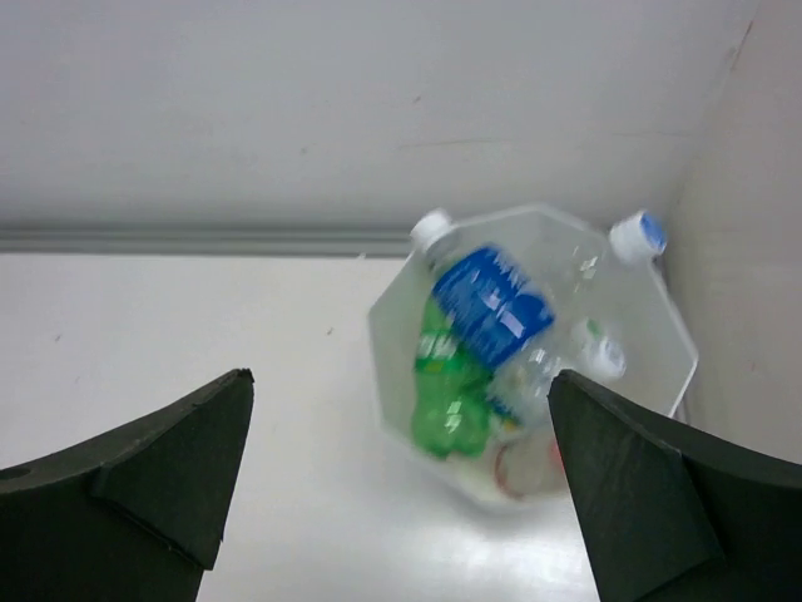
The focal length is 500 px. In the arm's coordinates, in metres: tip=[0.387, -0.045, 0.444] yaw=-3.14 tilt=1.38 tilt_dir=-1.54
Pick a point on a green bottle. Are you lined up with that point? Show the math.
Green bottle: pixel (445, 393)
Going straight down, the gripper lands at: (467, 532)
Error right in the picture ≈ -0.001 m
Error up in the picture ≈ 0.067 m
Picture right, in the arm's axes = (cos(yaw), sin(yaw)) = (cos(-3.14), sin(-3.14)) = (-1.000, -0.002)
Picture up, in the arm's axes = (-sin(yaw), cos(yaw)) = (0.002, -1.000)
Move = error right × picture right + error up × picture up = -0.001 × (-1.000, -0.002) + 0.067 × (0.002, -1.000) = (0.001, -0.067) m
Target = tip + move = (0.387, -0.045) + (0.001, -0.067) = (0.388, -0.112) m
Distance to move = √(0.001² + (-0.067)²) = 0.067 m
Lined up (within 0.02 m)? 0.067 ≥ 0.02, so no
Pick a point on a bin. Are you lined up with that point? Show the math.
Bin: pixel (379, 340)
Going straight down, the gripper lands at: (467, 532)
Error right in the picture ≈ -0.047 m
Error up in the picture ≈ 0.104 m
Picture right, in the arm's axes = (cos(yaw), sin(yaw)) = (cos(-3.14), sin(-3.14)) = (-1.000, -0.002)
Picture up, in the arm's axes = (-sin(yaw), cos(yaw)) = (0.002, -1.000)
Move = error right × picture right + error up × picture up = -0.047 × (-1.000, -0.002) + 0.104 × (0.002, -1.000) = (0.047, -0.104) m
Target = tip + move = (0.387, -0.045) + (0.047, -0.104) = (0.434, -0.149) m
Distance to move = √(0.047² + (-0.104)²) = 0.114 m
Lined up (within 0.02 m)? 0.114 ≥ 0.02, so no
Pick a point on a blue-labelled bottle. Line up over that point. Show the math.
Blue-labelled bottle: pixel (491, 302)
Going straight down, the gripper lands at: (467, 532)
Error right in the picture ≈ 0.036 m
Error up in the picture ≈ 0.108 m
Picture right, in the arm's axes = (cos(yaw), sin(yaw)) = (cos(-3.14), sin(-3.14)) = (-1.000, -0.002)
Picture up, in the arm's axes = (-sin(yaw), cos(yaw)) = (0.002, -1.000)
Move = error right × picture right + error up × picture up = 0.036 × (-1.000, -0.002) + 0.108 × (0.002, -1.000) = (-0.036, -0.108) m
Target = tip + move = (0.387, -0.045) + (-0.036, -0.108) = (0.351, -0.153) m
Distance to move = √((-0.036)² + (-0.108)²) = 0.114 m
Already lined up (within 0.02 m)? 0.114 ≥ 0.02, so no
